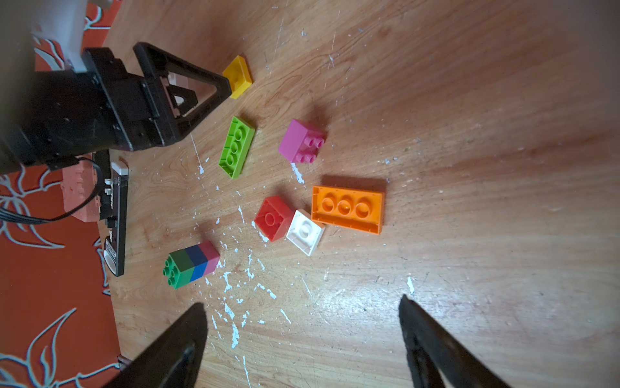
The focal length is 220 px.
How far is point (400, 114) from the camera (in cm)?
17.1
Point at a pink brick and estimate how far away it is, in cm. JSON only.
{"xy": [304, 138], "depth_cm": 18.5}
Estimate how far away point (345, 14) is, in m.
0.188
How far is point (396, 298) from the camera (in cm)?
18.4
